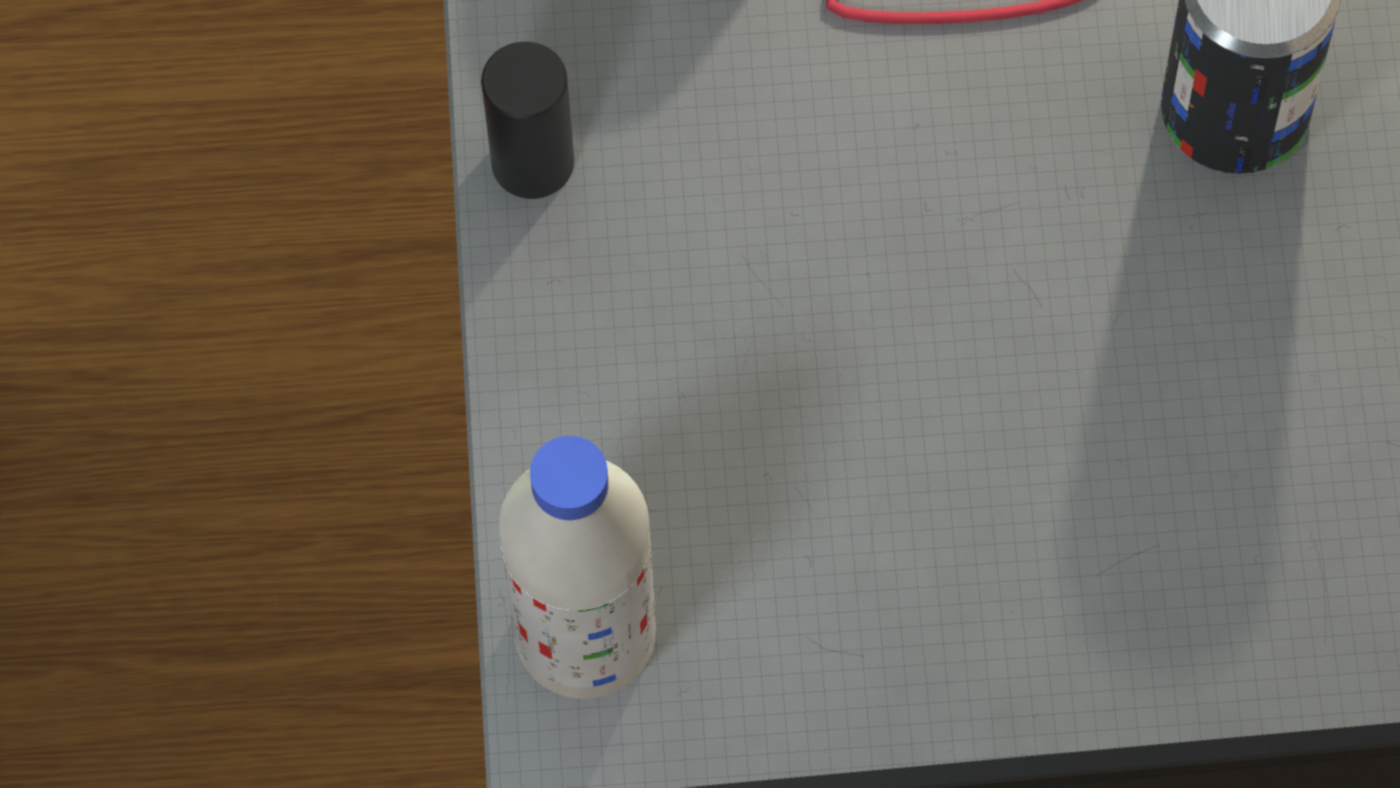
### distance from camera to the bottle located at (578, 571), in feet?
Around 5.9 feet.

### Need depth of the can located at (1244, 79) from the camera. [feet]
Around 6.4 feet.

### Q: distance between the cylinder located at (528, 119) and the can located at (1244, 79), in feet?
Straight line: 1.0 feet.

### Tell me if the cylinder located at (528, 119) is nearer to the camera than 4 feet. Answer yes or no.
No

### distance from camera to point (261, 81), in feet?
Point (261, 81) sits about 10.1 feet away.

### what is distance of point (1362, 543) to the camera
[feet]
The depth is 6.4 feet.

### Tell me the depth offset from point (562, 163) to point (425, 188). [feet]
Something like 3.4 feet.

